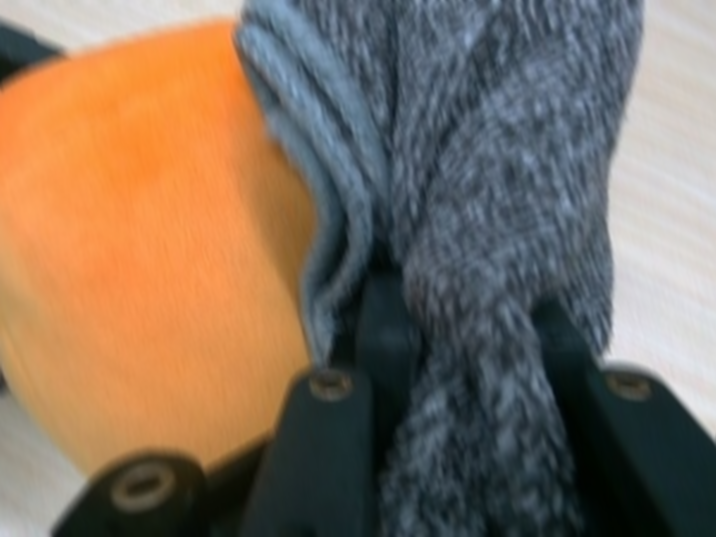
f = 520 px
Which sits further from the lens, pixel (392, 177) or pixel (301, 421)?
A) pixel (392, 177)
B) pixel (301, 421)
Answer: A
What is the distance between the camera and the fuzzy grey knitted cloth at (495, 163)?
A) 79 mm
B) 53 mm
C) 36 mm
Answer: A
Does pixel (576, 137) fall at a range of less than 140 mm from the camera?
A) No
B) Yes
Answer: B
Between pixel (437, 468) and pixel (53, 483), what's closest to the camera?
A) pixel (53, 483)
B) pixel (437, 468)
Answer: B
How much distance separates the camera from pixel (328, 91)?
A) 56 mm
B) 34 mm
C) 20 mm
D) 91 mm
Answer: D
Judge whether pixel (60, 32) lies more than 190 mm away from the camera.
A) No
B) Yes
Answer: B
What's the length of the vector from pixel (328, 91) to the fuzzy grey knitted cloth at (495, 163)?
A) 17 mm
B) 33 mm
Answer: B
